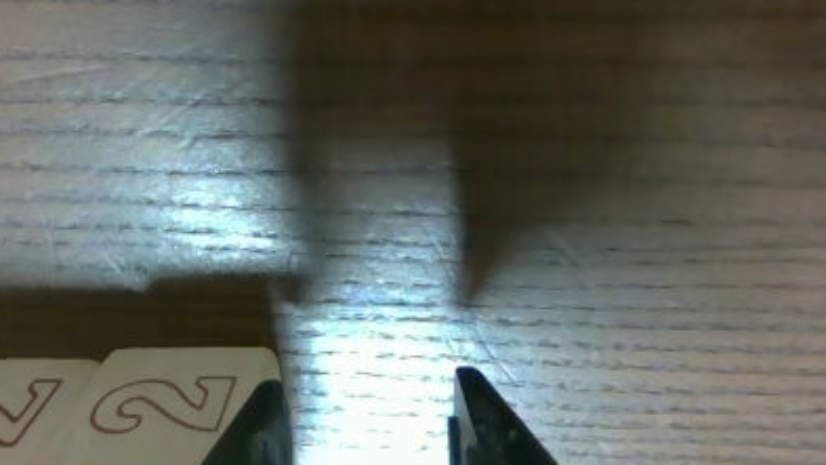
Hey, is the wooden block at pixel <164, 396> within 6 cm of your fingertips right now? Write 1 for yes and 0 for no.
1
